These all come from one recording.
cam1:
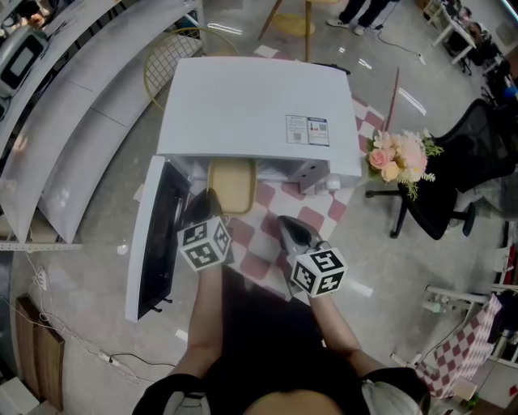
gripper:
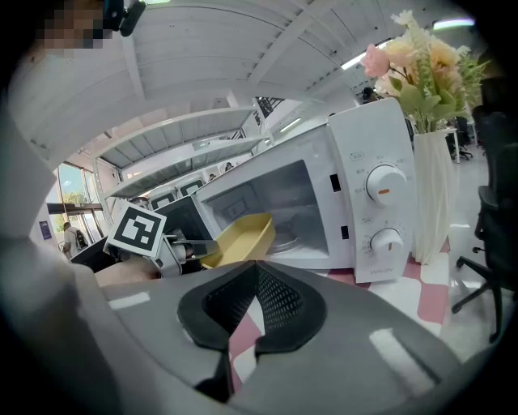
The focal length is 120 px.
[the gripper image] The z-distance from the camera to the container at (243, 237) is 12 inches.
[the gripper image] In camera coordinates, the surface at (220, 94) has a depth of 67 inches.
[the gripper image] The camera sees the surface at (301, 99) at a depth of 106 inches.
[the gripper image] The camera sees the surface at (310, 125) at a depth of 149 inches.
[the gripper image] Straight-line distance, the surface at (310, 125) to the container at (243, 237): 194 inches.
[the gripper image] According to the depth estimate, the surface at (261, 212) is 21 inches from the camera.
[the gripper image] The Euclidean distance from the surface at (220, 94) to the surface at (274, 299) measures 105 inches.
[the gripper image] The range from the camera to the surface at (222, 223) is 15 inches.
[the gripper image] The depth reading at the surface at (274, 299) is 3 inches.
